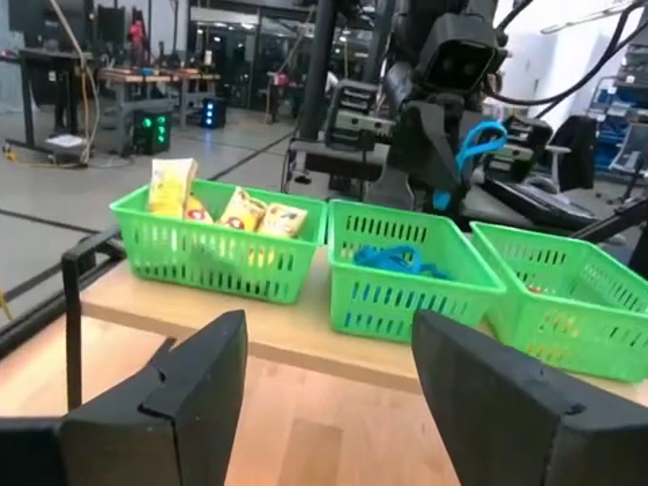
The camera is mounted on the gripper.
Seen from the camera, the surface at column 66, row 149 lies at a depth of 3.77 metres.
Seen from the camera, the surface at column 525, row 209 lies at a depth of 1.04 metres.
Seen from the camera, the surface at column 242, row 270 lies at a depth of 0.31 metres.
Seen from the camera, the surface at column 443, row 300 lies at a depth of 0.28 metres.
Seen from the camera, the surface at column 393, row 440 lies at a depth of 0.42 metres.
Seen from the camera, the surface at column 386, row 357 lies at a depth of 0.29 metres.
